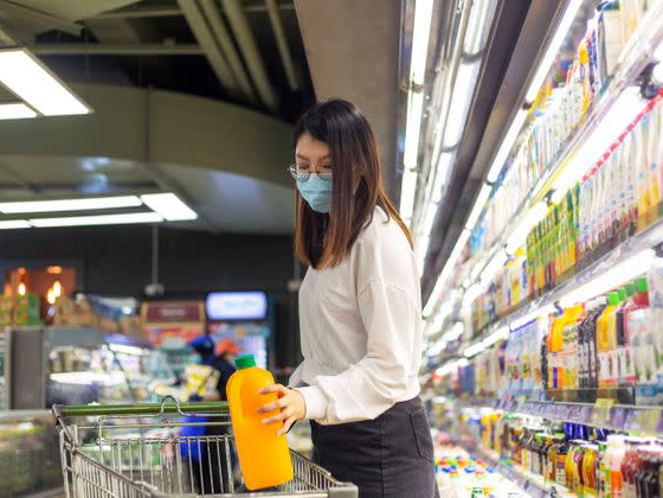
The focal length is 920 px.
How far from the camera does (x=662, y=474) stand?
2.09 meters

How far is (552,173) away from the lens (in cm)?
285

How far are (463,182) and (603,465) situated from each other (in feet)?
9.26

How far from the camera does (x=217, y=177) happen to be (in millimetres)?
10086

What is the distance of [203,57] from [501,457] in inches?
305

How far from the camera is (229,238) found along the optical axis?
1411cm

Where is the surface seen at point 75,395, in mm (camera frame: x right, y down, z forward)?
(-1977, 1128, 7133)

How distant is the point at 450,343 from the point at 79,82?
4734 millimetres

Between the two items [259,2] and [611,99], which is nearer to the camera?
[611,99]

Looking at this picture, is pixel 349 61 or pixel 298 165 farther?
pixel 349 61

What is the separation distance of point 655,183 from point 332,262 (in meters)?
0.73

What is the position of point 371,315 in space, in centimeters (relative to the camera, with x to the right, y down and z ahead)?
(8, 13, 179)

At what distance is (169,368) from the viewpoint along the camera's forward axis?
12203 millimetres

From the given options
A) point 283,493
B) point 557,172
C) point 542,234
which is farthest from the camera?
point 542,234

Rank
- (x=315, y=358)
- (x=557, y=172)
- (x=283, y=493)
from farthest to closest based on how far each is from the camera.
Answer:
(x=557, y=172) → (x=315, y=358) → (x=283, y=493)

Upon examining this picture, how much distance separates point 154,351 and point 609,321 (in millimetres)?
9051

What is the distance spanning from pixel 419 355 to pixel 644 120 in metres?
0.77

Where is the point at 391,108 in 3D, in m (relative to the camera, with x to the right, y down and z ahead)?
(0.35, -0.81, 5.34)

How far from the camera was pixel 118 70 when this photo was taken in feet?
34.1

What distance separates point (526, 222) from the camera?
142 inches

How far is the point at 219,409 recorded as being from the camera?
2.19 meters

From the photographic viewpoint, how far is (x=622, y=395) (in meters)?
2.20

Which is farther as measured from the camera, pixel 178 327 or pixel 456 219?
pixel 178 327
